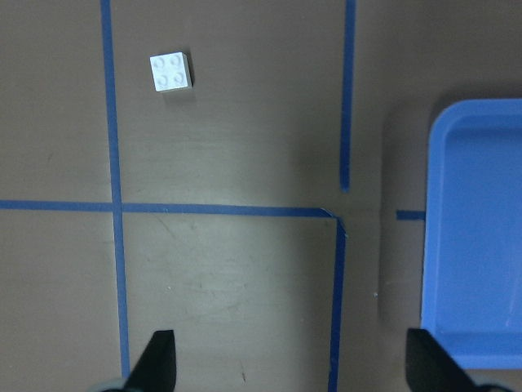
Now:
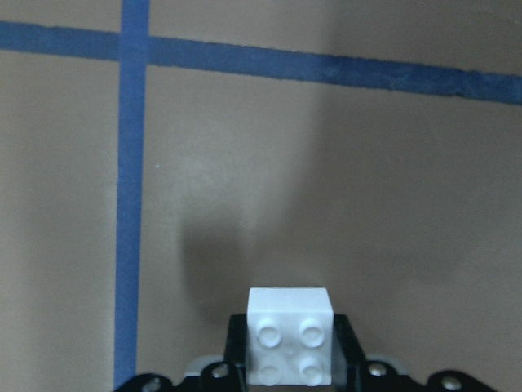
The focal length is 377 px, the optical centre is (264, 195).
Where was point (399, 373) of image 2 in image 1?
on the gripper
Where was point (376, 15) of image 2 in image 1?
out of view
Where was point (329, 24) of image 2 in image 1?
out of view
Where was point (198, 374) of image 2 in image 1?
on the gripper
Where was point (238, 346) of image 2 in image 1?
on the gripper
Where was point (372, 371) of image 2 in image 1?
on the gripper
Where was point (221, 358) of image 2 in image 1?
on the gripper
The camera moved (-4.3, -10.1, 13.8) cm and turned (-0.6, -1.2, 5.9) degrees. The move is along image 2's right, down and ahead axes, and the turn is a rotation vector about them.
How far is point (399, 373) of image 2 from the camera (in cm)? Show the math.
Same point in image 1: it moves with the camera, so can't triangulate
Estimated depth ≈ 11.2 cm
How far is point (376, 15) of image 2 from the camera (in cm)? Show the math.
Same point in image 1: out of view, so can't triangulate
Estimated depth ≈ 15.0 cm
